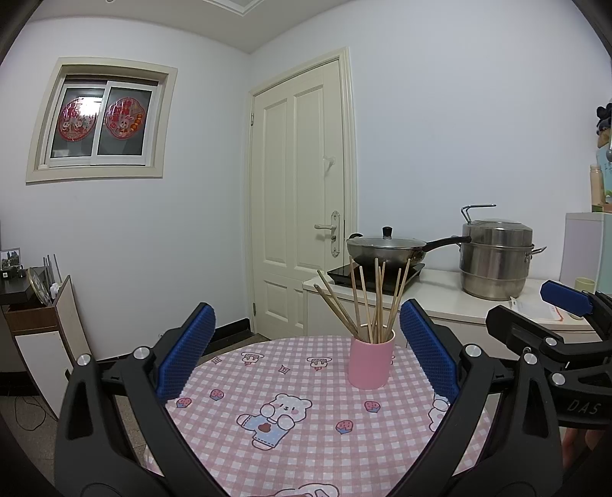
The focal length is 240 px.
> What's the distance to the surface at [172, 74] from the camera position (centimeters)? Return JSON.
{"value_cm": 121}
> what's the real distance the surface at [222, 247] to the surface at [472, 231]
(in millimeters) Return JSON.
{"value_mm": 1598}
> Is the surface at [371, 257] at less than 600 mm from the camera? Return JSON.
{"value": false}
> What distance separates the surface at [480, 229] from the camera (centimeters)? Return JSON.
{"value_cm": 59}
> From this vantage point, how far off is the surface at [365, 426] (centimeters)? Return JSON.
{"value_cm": 27}
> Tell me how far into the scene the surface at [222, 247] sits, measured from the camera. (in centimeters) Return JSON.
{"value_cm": 171}
